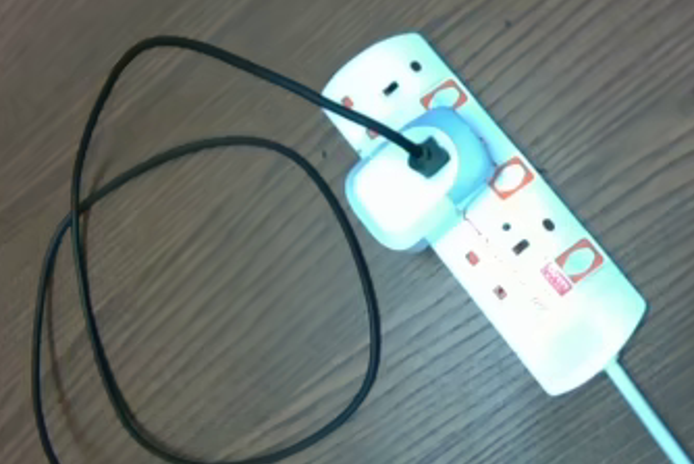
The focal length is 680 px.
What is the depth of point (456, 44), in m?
0.370
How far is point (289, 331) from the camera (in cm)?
39.6
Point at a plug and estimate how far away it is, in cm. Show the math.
Position in the image: (414, 192)
Edges: (363, 225), (479, 140)
Apparent span = √((479 − 363)² + (225 − 140)²) = 144 px
Actual span ≈ 6.7 cm
Depth = focal length × actual span / apparent span = 680 × 6.7 / 144 = 31.6 cm
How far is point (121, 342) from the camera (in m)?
0.426
